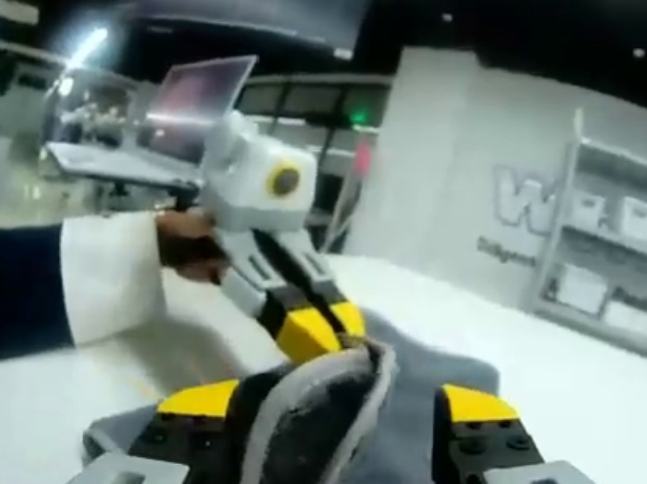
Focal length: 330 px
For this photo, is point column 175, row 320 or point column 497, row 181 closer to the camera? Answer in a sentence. Point column 175, row 320 is the nearer one.
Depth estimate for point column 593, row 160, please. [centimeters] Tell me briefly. Approximately 178 cm.
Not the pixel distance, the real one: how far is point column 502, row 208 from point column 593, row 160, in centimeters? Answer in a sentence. I get 90 cm.
